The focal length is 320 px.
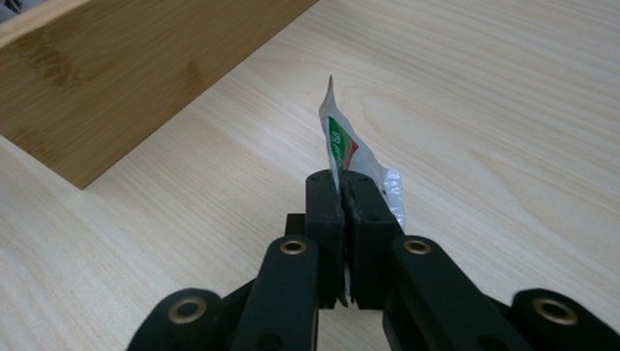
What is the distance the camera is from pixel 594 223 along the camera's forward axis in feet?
0.498

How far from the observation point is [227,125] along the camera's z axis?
18.5 centimetres

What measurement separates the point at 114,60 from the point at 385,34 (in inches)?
6.70

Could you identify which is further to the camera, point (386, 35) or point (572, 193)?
point (386, 35)

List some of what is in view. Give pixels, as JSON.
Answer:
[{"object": "white tea sachet", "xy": [348, 151]}]

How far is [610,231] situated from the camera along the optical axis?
0.149m

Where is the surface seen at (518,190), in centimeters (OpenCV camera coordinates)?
(10.6, 0.8, 16.1)

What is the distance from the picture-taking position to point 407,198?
0.160 m

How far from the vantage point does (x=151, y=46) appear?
0.153m

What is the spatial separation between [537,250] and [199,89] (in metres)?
0.199

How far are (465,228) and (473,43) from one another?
140mm

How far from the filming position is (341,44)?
0.717 feet

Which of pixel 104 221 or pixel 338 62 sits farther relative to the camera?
pixel 338 62

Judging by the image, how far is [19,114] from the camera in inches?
4.86

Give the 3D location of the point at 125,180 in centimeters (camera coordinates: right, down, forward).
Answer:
(-9.7, 0.3, 16.7)

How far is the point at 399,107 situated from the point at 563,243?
106 millimetres

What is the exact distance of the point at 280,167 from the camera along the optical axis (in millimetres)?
170

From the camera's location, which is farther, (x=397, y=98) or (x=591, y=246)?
(x=397, y=98)
